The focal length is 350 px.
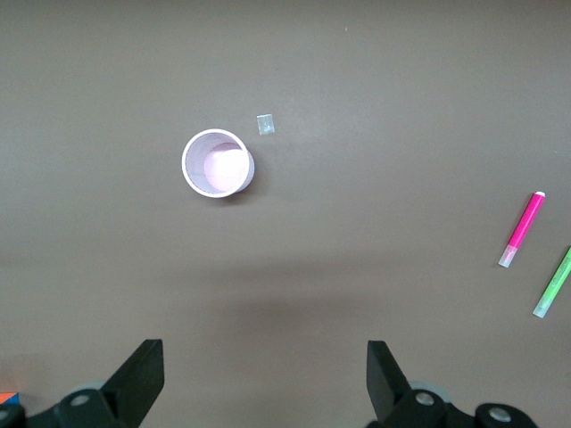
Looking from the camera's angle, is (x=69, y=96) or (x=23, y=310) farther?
(x=23, y=310)

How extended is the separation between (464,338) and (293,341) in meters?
0.28

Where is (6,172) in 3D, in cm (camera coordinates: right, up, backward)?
(-44.6, 7.2, -54.3)

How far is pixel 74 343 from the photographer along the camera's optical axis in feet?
1.90

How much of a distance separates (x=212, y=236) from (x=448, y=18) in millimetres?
486

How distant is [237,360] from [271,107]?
41.6 centimetres

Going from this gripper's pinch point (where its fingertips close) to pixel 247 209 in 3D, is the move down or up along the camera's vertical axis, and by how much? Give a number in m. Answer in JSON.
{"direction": "up", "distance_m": 0.076}

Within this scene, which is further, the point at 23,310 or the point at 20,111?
the point at 23,310

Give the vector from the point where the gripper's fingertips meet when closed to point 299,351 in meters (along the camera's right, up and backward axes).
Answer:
(0.029, -0.161, -0.411)

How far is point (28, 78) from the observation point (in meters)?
0.53

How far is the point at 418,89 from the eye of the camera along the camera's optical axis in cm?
52.1

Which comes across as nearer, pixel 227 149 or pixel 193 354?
pixel 227 149

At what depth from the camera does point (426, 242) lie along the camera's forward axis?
551 millimetres

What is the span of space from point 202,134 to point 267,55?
0.17 m

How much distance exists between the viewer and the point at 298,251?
555mm

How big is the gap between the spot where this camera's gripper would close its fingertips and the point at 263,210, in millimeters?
391

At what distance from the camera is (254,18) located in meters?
0.51

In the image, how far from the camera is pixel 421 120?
1.728ft

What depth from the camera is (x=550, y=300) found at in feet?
1.83

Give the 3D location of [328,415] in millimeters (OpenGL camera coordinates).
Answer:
(69, -339, -589)

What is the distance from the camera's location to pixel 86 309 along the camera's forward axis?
0.57m

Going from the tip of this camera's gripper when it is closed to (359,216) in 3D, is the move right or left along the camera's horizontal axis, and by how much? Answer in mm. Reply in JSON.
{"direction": "right", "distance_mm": 123}

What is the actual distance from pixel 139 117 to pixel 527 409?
79.9cm

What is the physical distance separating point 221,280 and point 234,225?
9.4 centimetres

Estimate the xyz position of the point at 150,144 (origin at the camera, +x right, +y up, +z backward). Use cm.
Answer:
(-21.5, 11.5, -53.6)
